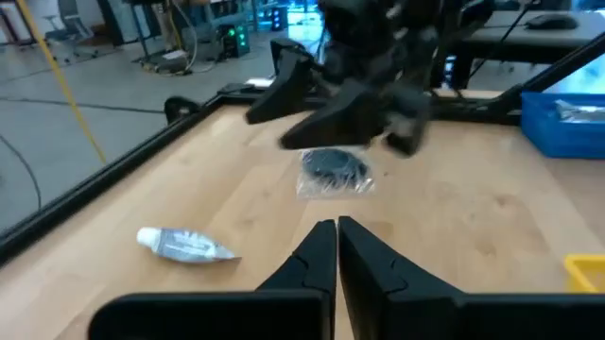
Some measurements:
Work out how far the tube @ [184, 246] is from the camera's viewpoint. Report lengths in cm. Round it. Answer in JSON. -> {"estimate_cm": 27}
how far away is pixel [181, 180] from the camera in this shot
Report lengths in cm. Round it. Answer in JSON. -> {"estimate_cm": 40}
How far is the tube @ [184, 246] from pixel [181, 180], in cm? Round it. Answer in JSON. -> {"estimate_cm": 15}
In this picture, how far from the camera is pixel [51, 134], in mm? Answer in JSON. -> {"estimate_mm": 2569}
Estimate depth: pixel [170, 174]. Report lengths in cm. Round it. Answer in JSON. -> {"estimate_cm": 41}
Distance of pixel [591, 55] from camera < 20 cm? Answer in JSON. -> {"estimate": false}
